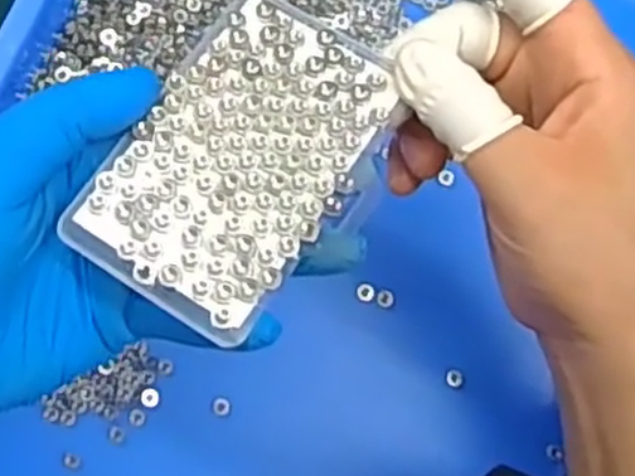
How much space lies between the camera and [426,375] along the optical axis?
392 millimetres

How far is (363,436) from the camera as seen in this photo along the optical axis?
385 millimetres

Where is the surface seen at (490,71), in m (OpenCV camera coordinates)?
(0.052, -0.051, 0.285)

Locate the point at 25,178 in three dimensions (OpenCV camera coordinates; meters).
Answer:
(-0.078, -0.016, 0.243)

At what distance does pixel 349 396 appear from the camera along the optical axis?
0.39 metres

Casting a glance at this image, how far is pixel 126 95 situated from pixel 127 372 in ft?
0.52

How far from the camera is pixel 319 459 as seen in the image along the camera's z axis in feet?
1.25

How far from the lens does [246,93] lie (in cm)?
26.4

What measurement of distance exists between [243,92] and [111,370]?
162mm

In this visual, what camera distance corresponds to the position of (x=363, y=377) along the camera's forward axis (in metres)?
0.39

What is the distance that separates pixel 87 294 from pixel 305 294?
13.4 cm

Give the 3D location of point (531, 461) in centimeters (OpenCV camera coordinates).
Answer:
(8.4, 8.8, 38.8)

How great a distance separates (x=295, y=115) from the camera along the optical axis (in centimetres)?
26.2

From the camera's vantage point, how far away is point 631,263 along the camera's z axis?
26.4 centimetres

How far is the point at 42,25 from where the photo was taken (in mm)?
377
